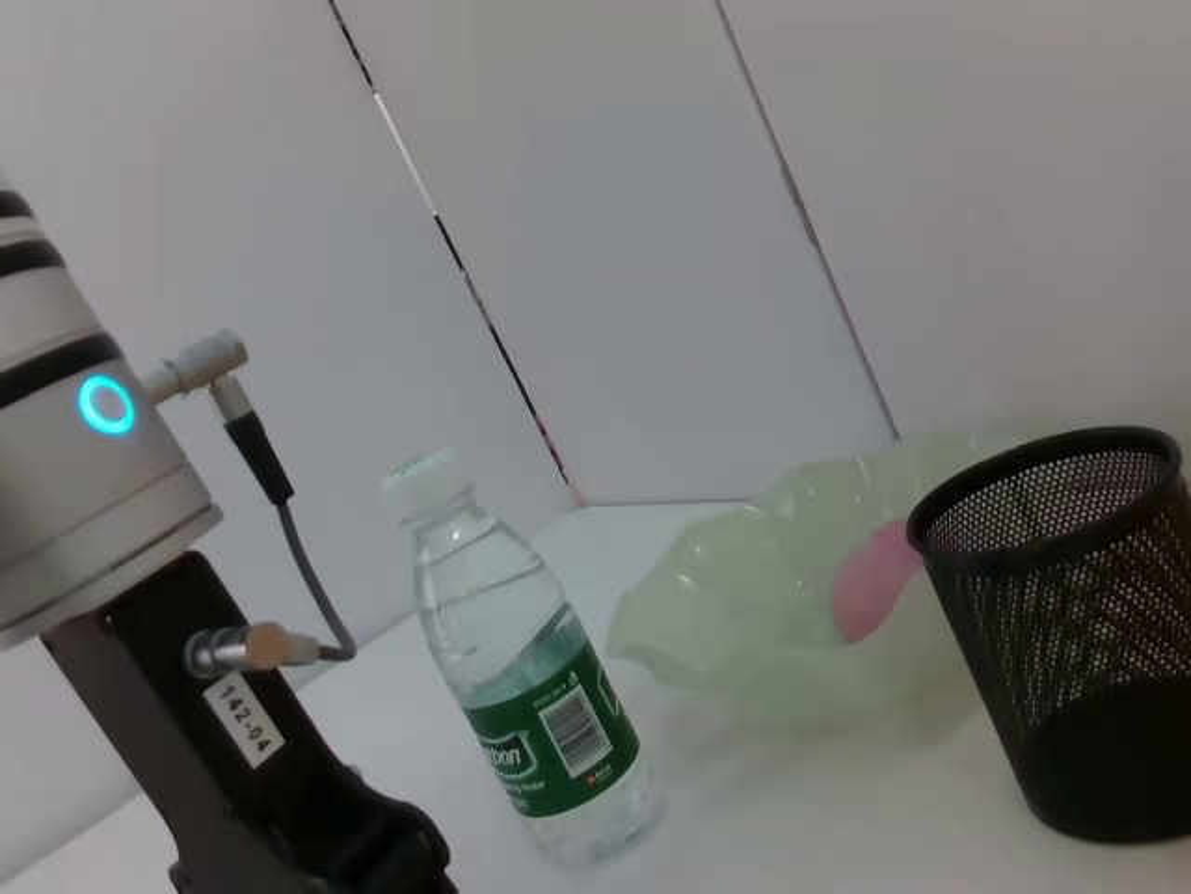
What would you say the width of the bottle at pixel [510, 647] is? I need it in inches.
2 inches
